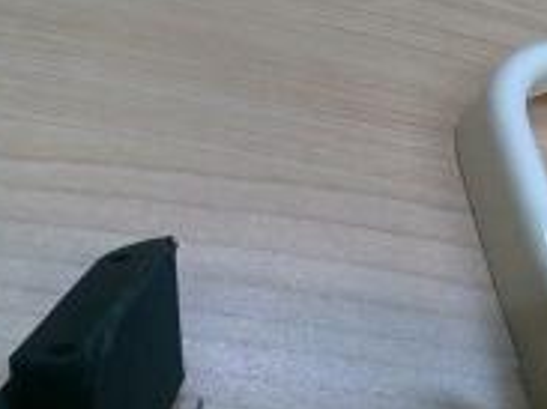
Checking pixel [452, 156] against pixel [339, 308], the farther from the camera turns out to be pixel [452, 156].
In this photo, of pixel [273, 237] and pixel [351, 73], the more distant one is pixel [351, 73].
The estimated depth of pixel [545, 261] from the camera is 12cm.
